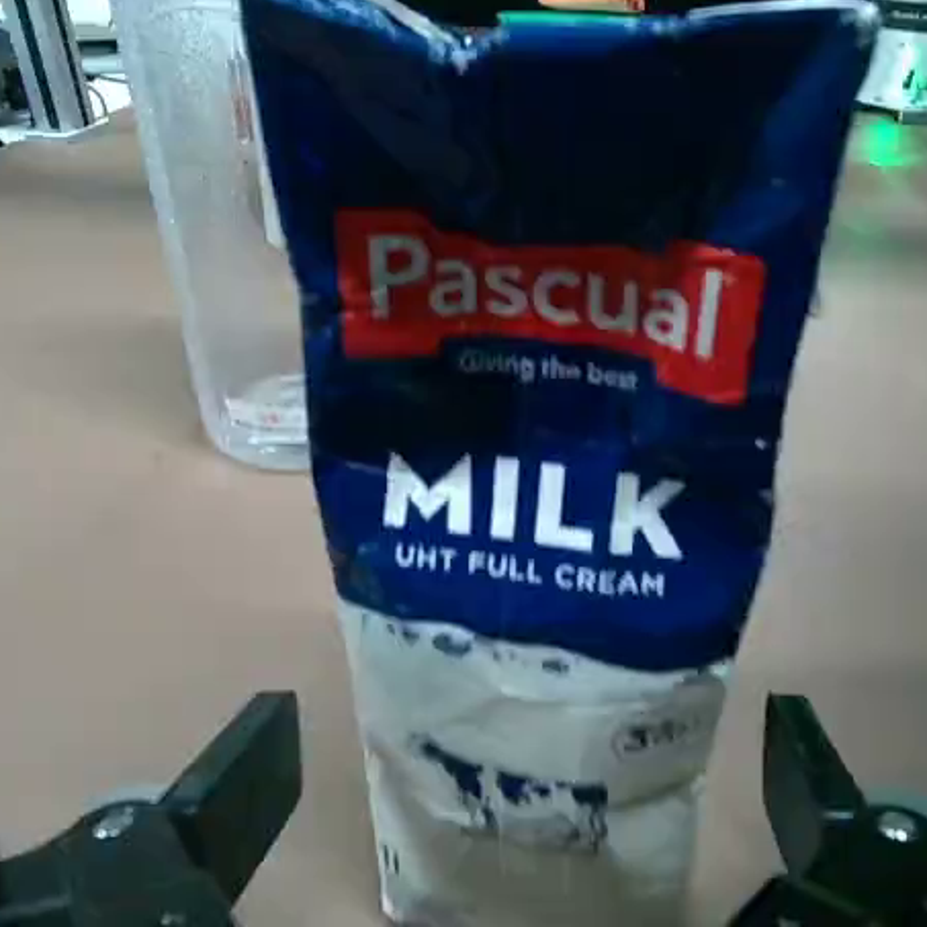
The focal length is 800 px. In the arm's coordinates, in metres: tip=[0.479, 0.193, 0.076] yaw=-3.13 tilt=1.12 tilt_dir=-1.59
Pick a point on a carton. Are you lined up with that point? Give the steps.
Carton: pixel (545, 459)
Where the gripper would land if lowered vertically: (532, 905)
Offset right in the picture ~ 0.001 m
Offset up in the picture ~ -0.009 m, ignoring height (the point only appears above the landing spot because of the viewpoint)
Picture right, in the arm's axes = (cos(yaw), sin(yaw)) = (cos(-3.13), sin(-3.13)) = (-1.000, -0.012)
Picture up, in the arm's axes = (-sin(yaw), cos(yaw)) = (0.012, -1.000)
Move = offset right * picture right + offset up * picture up = 0.001 * (-1.000, -0.012) + (-0.009) * (0.012, -1.000) = (-0.001, 0.009) m
New position = tip + move = (0.479, 0.193) + (-0.001, 0.009) = (0.478, 0.202) m
Length of the move = sqrt((-0.001)**2 + 0.009**2) = 0.009 m
Lined up (within 0.02 m)? 0.009 < 0.02, so yes
